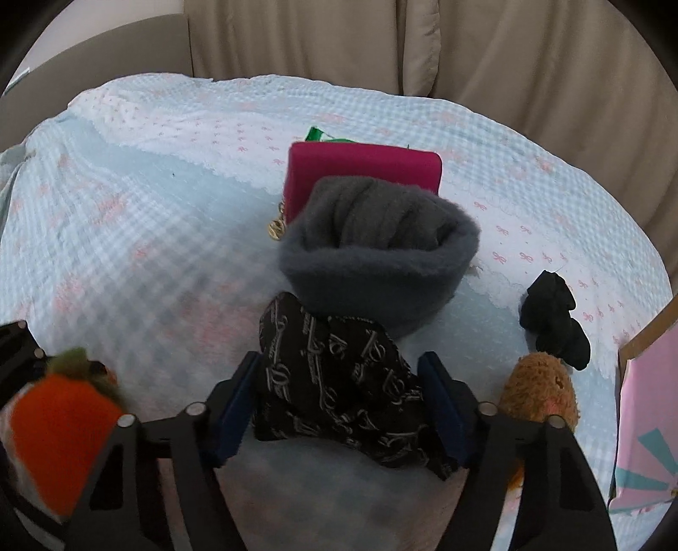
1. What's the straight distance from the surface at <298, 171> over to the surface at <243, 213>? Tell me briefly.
It's about 8.0 cm.
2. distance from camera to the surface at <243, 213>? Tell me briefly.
Depth: 18.8 cm.
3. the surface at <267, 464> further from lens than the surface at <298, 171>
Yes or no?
No
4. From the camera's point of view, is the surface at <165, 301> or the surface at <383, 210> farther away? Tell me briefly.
The surface at <165, 301> sits farther back.
